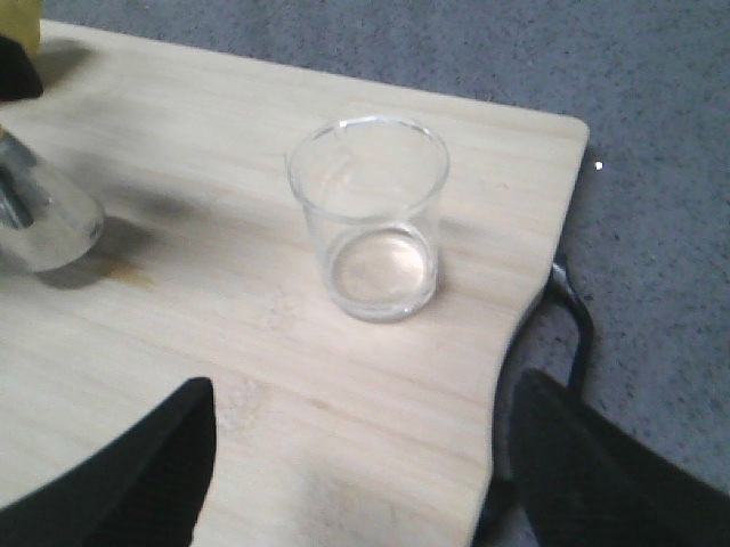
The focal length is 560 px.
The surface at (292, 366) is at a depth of 7.7 inches.
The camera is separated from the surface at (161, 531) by 3.4 inches.
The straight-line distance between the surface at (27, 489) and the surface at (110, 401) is 1.3 inches.
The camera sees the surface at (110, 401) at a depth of 7.6 inches.
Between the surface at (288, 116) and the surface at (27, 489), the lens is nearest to the surface at (27, 489).
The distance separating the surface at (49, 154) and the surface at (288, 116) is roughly 4.6 inches.
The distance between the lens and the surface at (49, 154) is 10.9 inches.
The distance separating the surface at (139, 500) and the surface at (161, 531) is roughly 0.5 inches.
